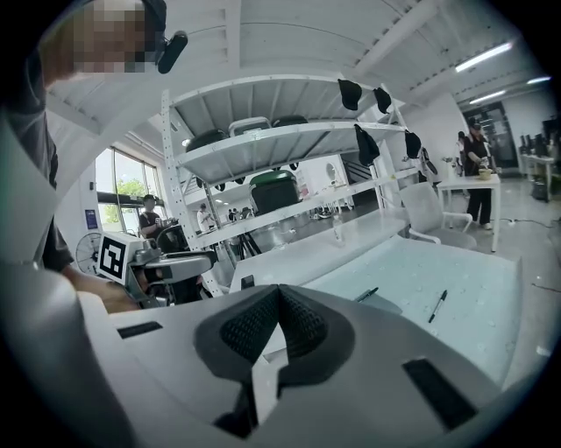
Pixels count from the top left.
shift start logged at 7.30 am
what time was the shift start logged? 7.30 am
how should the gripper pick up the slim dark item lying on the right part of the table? Close the jaws gently across its middle, keeping the fingertips just above the tabletop.
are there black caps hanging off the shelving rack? yes, several
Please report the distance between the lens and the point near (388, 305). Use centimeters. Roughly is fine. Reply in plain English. Roughly 31 cm.
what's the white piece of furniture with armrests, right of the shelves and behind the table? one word chair
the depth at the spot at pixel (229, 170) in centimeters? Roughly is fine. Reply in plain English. I'd estimate 97 cm.
